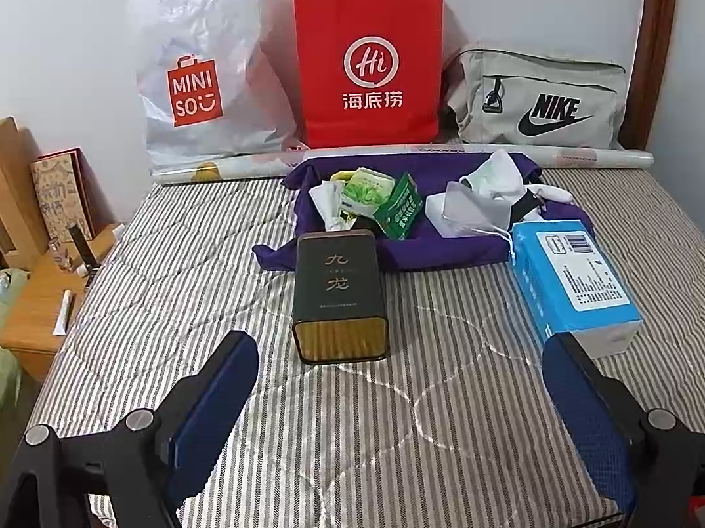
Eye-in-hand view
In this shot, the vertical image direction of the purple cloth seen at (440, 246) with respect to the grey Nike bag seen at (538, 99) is down.
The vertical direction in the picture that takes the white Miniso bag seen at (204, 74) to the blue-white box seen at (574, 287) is down.
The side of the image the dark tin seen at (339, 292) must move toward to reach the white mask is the right.
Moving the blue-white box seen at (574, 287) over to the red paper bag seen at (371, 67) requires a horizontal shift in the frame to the left.
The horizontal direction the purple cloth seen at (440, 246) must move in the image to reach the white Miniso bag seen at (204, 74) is left.
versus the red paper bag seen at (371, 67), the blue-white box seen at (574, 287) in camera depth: closer
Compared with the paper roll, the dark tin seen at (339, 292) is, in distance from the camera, closer.
